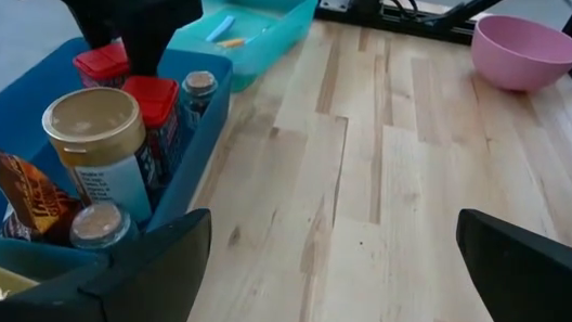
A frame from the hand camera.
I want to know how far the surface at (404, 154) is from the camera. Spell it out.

forty centimetres

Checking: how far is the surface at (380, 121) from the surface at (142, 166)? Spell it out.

twenty-nine centimetres

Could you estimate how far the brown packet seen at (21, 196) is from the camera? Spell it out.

twenty-one centimetres

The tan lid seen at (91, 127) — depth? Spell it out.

twenty-four centimetres

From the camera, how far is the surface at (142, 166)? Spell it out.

twenty-seven centimetres

